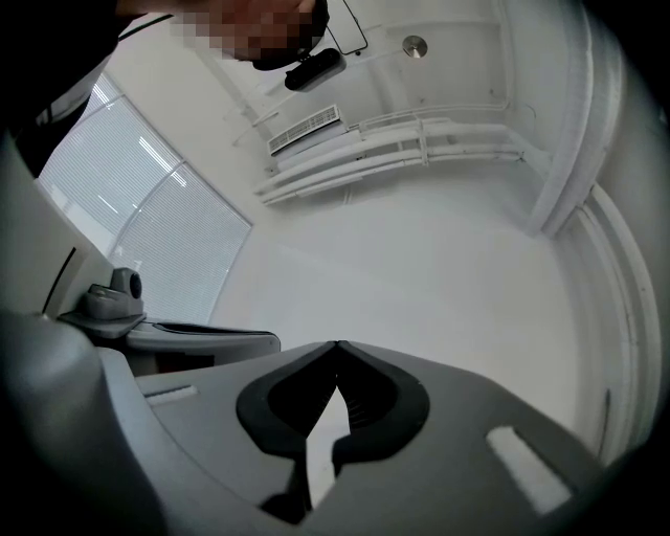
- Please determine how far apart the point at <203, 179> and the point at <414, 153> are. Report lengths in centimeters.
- My estimate is 214.3 cm.
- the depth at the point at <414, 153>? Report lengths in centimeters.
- Estimated at 116.9 cm.
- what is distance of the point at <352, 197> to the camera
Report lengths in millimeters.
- The point at <352, 197> sits about 1773 mm away.
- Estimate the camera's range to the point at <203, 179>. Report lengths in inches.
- Close to 50.6 in.
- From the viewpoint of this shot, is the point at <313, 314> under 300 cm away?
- yes
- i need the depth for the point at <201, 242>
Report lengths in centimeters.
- Close to 134.8 cm.
